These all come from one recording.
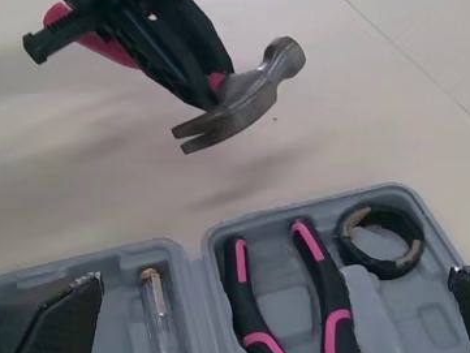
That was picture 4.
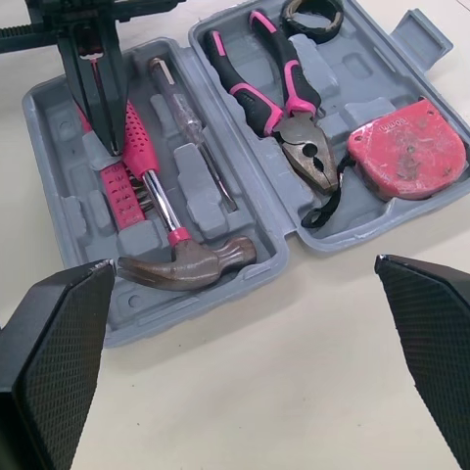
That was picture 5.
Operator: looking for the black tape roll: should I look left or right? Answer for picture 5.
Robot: right
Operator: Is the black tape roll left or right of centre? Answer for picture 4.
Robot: right
